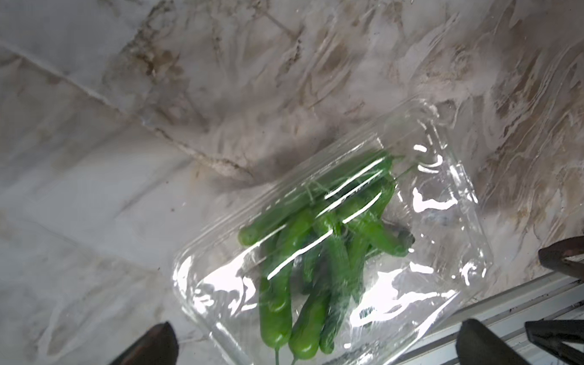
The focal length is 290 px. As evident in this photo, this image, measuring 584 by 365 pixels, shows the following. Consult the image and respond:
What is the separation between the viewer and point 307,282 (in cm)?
20.8

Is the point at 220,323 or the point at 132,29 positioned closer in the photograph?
the point at 132,29

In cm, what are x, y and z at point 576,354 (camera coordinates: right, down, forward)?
(17.2, 9.7, 16.0)

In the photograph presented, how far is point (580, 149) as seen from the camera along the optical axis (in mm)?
269

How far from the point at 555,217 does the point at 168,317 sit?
37.7cm

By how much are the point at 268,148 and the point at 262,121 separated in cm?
1.8

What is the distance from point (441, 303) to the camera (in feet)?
0.90

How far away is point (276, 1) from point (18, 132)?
16.5 cm

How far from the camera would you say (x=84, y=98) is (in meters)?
0.18

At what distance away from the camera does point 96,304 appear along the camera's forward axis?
0.21m

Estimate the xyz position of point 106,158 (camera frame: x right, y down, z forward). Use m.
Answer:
(-0.112, -0.014, 0.187)

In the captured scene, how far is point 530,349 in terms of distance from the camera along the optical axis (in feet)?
1.04

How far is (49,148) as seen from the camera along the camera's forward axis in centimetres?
18.0

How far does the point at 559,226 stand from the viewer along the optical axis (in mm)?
286

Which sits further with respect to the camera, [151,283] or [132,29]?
[151,283]

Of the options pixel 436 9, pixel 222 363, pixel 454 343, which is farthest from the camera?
pixel 454 343

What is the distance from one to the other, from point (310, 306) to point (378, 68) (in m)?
0.17

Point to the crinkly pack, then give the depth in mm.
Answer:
[436,261], 260 mm
